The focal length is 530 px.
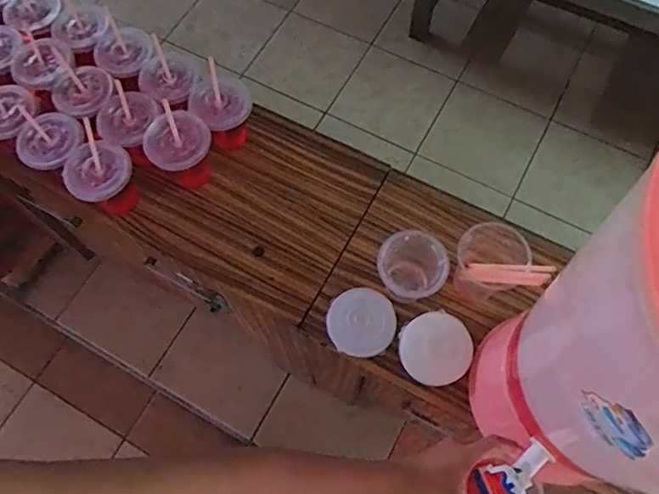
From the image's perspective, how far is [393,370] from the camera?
0.71 m

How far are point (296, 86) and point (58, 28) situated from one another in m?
0.83

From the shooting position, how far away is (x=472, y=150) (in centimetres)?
150.3

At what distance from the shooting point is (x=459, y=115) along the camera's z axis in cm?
155.3

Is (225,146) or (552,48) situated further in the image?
(552,48)

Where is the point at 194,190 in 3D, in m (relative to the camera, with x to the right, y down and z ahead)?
(-0.205, -0.086, 0.811)

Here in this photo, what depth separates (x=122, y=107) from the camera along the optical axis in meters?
0.77

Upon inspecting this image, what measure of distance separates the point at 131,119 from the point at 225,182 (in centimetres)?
16.0

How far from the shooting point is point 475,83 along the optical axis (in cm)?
158.8

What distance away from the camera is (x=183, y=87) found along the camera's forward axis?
778 millimetres

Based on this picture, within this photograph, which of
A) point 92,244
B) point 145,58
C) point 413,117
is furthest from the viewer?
point 413,117

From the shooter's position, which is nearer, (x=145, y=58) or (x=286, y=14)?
(x=145, y=58)

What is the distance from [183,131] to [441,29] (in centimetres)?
112.7

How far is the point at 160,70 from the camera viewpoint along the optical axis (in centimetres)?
79.5

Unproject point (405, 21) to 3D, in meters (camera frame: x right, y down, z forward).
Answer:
(0.233, -0.690, 1.632)

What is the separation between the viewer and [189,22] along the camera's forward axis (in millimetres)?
1595

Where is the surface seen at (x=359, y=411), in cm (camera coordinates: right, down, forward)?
(7.1, 38.6, 125.4)

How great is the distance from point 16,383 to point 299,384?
739 millimetres

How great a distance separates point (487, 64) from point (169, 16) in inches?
39.58

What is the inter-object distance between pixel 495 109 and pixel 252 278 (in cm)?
107.8

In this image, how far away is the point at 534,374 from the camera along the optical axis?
0.55 metres

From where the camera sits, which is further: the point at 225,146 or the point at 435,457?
the point at 225,146

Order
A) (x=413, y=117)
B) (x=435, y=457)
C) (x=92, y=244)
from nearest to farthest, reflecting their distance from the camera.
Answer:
1. (x=435, y=457)
2. (x=92, y=244)
3. (x=413, y=117)
